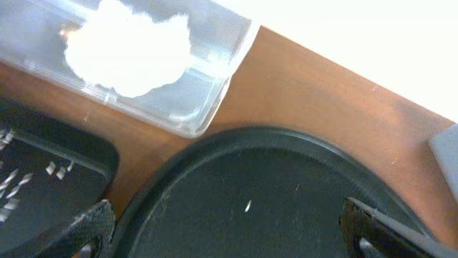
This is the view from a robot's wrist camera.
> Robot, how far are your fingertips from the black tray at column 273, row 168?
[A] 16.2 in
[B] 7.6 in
[B]
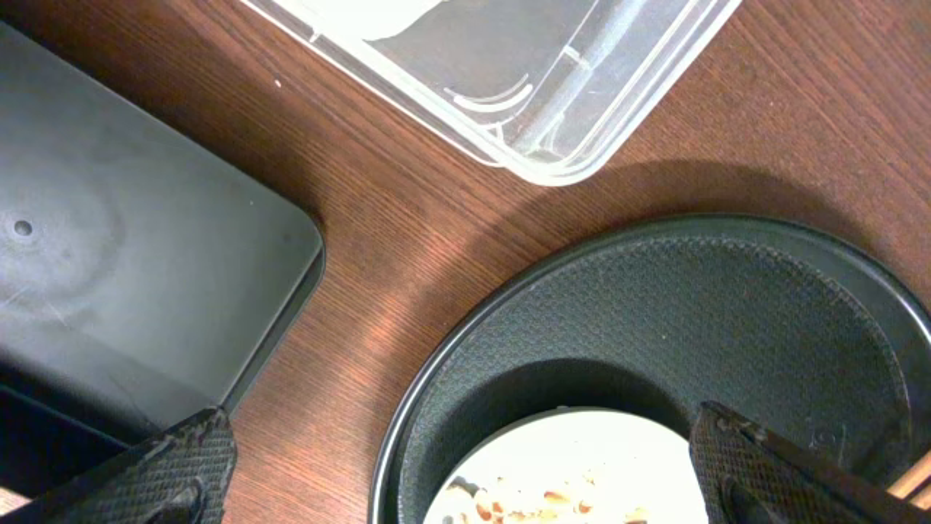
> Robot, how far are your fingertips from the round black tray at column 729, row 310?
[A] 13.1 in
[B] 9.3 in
[B]
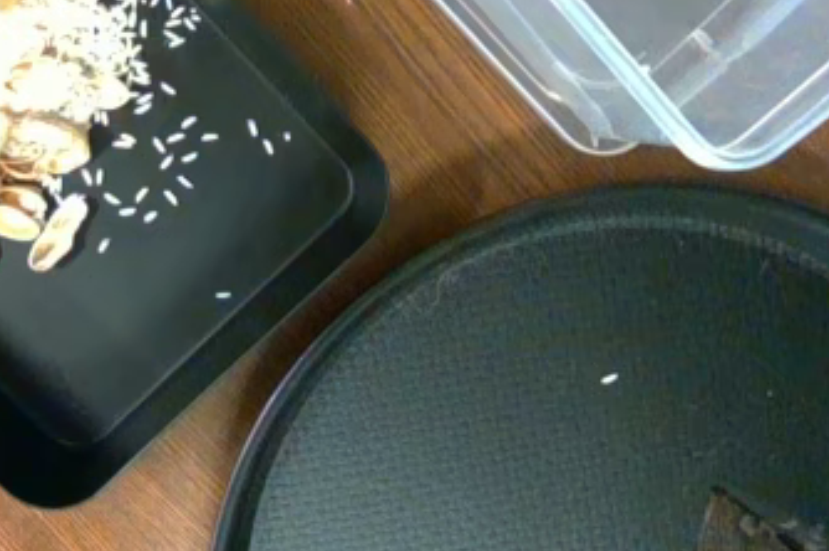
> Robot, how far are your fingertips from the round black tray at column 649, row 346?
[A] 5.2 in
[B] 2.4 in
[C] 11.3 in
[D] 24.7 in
[C]
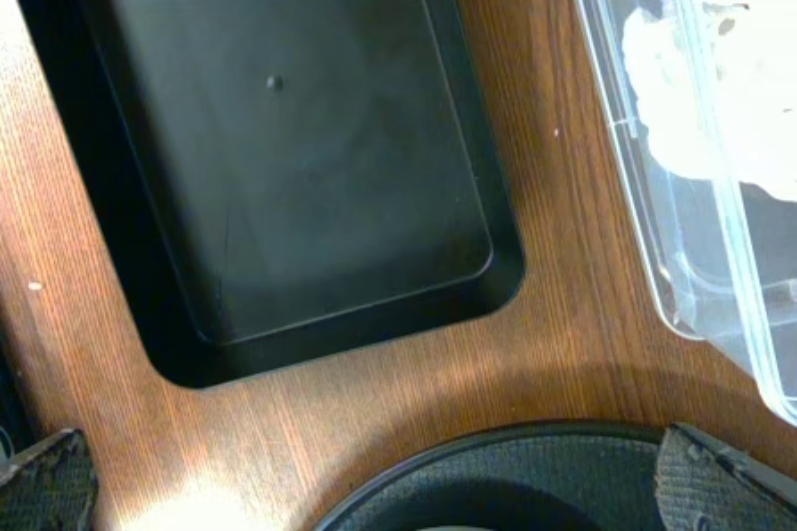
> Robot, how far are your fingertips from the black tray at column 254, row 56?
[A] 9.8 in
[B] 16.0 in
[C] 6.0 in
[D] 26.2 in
[A]
